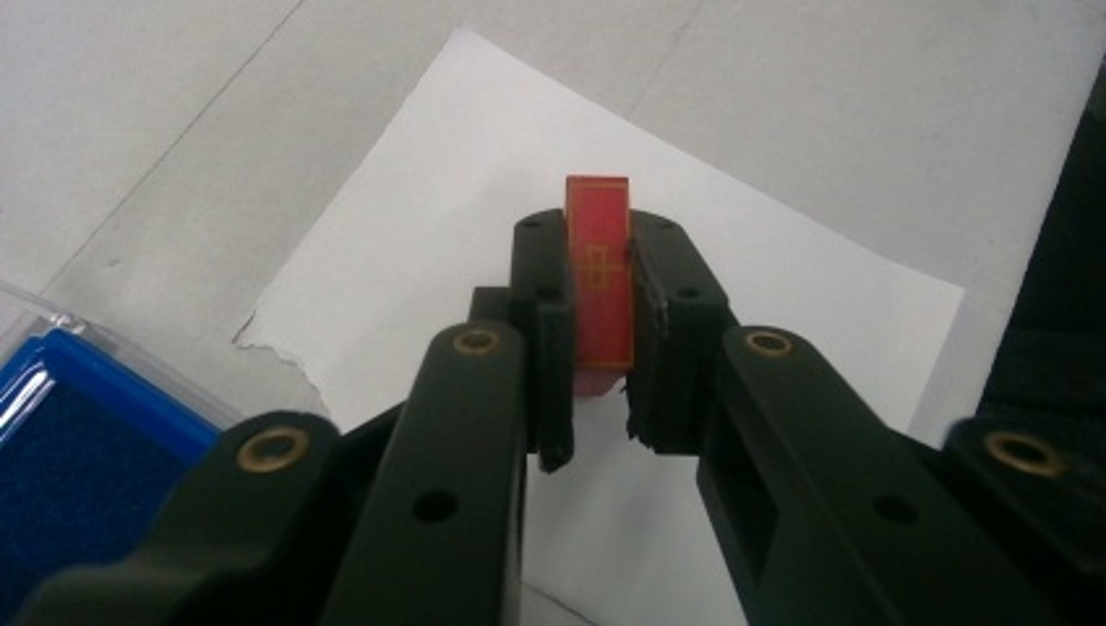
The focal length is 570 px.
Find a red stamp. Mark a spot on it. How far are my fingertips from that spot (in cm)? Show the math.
Where the fingertips would meet: at (578, 288), depth ≈ 10.8 cm
Red stamp: at (598, 280), depth ≈ 10.6 cm
Forward = object depth - fingertip depth = 10.6 - 10.8 = -0.2 cm
Right of the fingertips ≈ 0.4 cm
Down from the fingertips ≈ -0.2 cm
Total distance = sqrt(forward^2 + right^2 + down^2) = sqrt((-0.2)^2 + 0.4^2 + (-0.2)^2) = 0.5 cm
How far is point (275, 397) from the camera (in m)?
0.124
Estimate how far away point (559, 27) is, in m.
0.154
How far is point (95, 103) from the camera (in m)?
0.140
